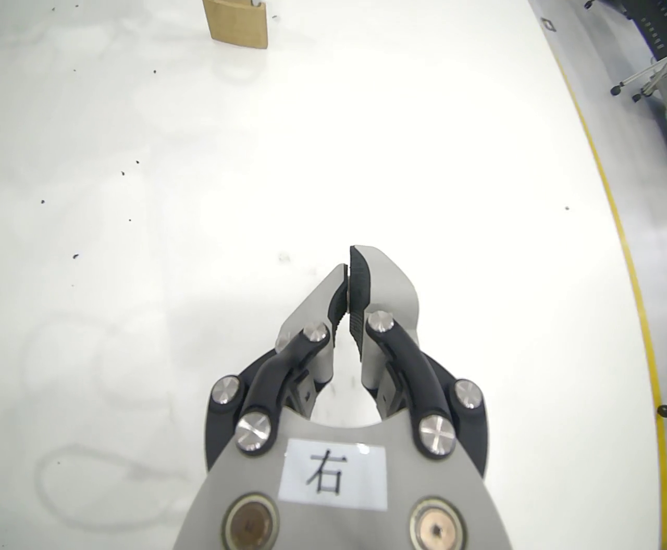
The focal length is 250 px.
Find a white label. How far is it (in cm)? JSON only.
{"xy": [320, 472], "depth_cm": 5.0}
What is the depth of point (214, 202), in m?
0.169
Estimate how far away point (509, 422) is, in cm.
17.9
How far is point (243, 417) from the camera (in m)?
0.059
